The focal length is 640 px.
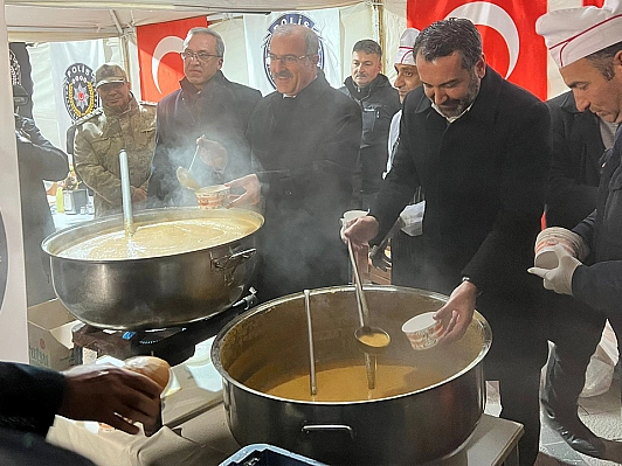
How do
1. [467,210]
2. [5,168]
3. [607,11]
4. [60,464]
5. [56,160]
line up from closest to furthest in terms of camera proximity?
1. [60,464]
2. [607,11]
3. [467,210]
4. [5,168]
5. [56,160]

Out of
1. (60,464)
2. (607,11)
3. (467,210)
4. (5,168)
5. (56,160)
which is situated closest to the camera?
(60,464)

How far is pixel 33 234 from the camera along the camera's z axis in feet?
6.89

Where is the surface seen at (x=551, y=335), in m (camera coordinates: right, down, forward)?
(0.46, 0.20, 1.20)

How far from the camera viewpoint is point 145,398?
37.1 inches

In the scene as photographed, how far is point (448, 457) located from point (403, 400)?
0.73ft

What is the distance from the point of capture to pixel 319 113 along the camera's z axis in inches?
60.3

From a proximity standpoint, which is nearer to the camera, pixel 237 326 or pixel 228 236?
pixel 237 326

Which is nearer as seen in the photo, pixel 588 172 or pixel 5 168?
pixel 588 172

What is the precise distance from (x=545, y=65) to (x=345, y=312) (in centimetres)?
63

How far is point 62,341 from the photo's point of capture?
1.83 meters

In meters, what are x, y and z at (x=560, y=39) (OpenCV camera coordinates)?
(0.43, -0.34, 1.09)

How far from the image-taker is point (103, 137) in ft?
6.45

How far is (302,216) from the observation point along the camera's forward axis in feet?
5.39

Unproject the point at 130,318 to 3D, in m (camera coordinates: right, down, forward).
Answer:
(-0.36, 0.17, 1.29)

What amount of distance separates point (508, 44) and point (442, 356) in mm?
609

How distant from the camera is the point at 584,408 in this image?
3.91 feet

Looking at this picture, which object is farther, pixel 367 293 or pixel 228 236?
pixel 228 236

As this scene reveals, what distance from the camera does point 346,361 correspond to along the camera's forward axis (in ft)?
4.52

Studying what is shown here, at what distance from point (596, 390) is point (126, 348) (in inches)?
36.6

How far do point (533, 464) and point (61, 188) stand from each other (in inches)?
62.7

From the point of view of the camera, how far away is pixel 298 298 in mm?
1328

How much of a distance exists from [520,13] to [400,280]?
23.2 inches
